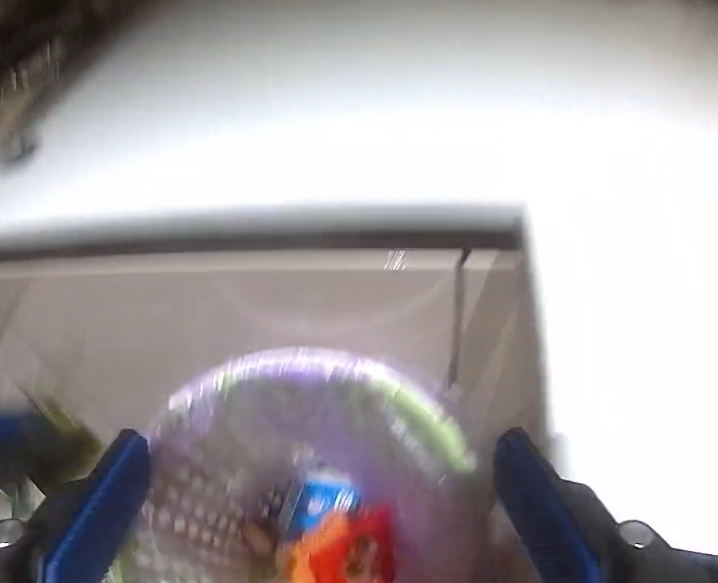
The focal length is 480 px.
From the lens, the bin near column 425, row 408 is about 13.0 inches away.
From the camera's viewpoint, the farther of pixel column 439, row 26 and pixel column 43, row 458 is pixel column 439, row 26.
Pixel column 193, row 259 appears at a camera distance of 12.4 inches.
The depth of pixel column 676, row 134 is 10.1 inches.
